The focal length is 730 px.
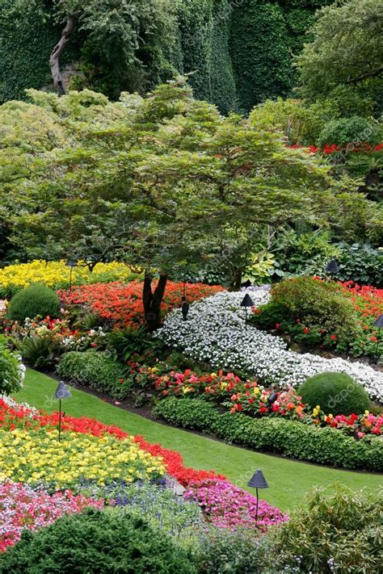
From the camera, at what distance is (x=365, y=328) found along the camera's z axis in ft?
42.9

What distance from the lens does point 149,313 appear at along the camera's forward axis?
44.8 ft

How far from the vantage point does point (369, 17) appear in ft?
64.0

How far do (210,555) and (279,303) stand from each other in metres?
8.14

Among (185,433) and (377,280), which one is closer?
(185,433)

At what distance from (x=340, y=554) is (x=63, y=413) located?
5259mm

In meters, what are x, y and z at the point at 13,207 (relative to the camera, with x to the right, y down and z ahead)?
(-4.52, -2.01, 18.48)

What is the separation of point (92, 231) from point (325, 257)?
25.5 feet

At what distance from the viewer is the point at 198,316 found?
45.1ft

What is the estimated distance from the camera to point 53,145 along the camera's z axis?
56.4 ft

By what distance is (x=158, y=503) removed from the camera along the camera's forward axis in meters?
7.27

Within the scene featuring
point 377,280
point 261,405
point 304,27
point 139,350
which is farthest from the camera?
point 304,27

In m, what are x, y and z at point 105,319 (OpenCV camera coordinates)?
(-1.72, 0.64, 14.52)

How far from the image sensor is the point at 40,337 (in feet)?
45.6

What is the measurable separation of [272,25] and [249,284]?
58.2 ft

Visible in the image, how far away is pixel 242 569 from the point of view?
5.69 m

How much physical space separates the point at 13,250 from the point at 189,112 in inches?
416

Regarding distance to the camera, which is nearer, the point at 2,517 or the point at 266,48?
the point at 2,517

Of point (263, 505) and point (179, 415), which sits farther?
point (179, 415)

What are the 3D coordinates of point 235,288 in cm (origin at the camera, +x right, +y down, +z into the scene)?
(100, 4, 1661)

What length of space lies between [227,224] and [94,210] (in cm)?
230

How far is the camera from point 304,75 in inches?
862

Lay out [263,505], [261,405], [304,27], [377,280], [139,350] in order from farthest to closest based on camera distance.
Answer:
[304,27] > [377,280] > [139,350] > [261,405] > [263,505]
